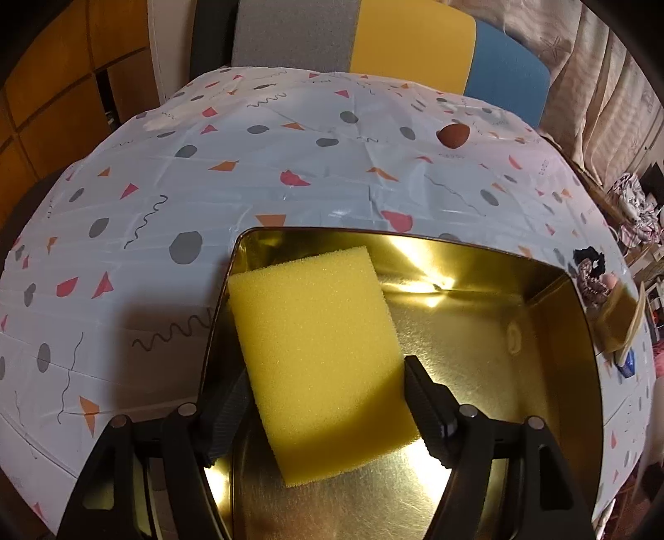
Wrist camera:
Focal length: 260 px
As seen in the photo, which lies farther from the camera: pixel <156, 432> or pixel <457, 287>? Pixel <457, 287>
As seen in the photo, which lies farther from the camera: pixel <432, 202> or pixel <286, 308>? Pixel <432, 202>
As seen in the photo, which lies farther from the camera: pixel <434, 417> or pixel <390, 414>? Pixel <390, 414>
